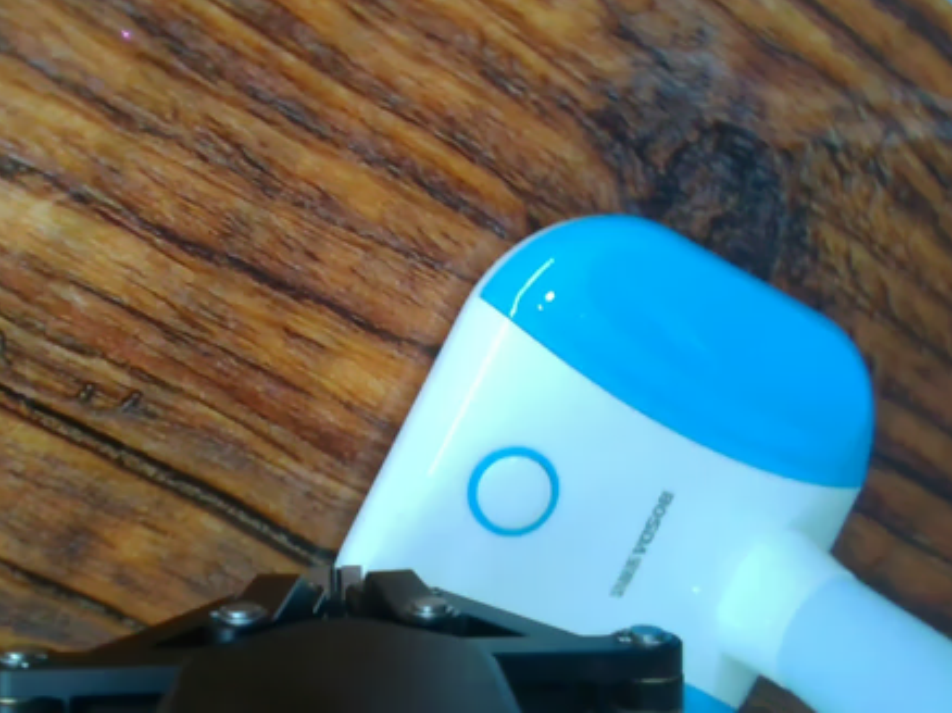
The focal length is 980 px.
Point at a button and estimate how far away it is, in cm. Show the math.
Position in the image: (514, 483)
Edges: (468, 492), (557, 492)
Span in pixels = 557 - 468 = 89 px
Physical span: about 2.6 cm
Distance = focal length * physical span / span in pixels = 980 * 2.6 / 89 = 28.6 cm
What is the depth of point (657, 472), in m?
0.283
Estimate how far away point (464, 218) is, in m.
0.283
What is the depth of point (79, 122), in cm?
24.8
